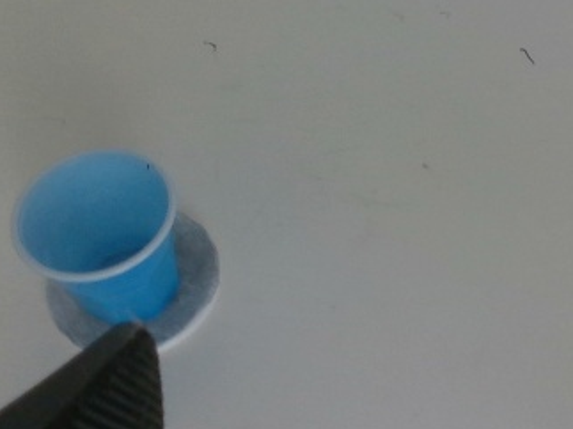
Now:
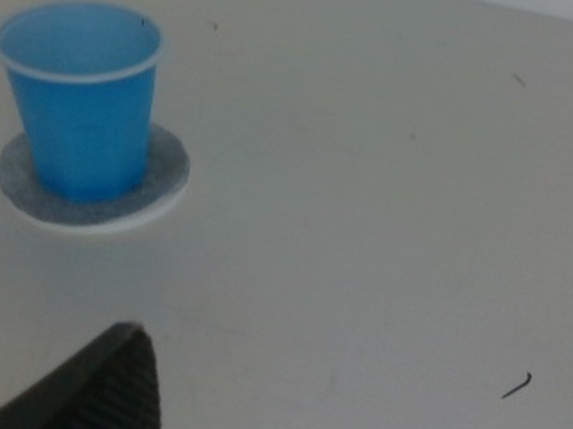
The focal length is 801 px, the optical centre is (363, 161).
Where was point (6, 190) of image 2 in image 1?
[59, 324]
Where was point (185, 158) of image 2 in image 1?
[213, 250]
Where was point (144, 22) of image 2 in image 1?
[149, 165]
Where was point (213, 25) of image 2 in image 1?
[212, 47]
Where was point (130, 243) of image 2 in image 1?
[179, 361]
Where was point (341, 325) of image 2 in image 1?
[376, 422]
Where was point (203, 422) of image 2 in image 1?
out of view
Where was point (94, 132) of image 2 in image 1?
[127, 298]
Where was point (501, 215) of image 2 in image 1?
[514, 256]
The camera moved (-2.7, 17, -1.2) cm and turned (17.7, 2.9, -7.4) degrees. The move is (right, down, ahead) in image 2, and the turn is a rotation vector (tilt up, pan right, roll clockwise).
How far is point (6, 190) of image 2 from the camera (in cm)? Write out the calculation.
In image 1: (59, 324)
Lens distortion: small
With the camera's turn undone = (59, 324) rotated by (-17.7, -2.9, 7.4) degrees = (-65, 563)
Disparity in y = 563 - 190 = 373 px
Pixels from centre = 563 - 161 = 402 px
Depth = (focal length × move down - pixels from centre × move ahead) / disparity = (801 × 17 - 402 × (-1.2)) / 373 = (13617 - (-482.4)) / 373 = 14099.4 / 373 = 37.8 cm
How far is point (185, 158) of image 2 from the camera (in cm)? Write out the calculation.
In image 1: (213, 250)
Lens distortion: small
With the camera's turn undone = (213, 250) rotated by (-17.7, -2.9, 7.4) degrees = (127, 494)
Disparity in y = 494 - 158 = 336 px
Pixels from centre = 494 - 161 = 333 px
Depth = (focal length × move down - pixels from centre × move ahead) / disparity = (801 × 17 - 333 × (-1.2)) / 336 = (13617 - (-399.6)) / 336 = 14016.6 / 336 = 41.7 cm
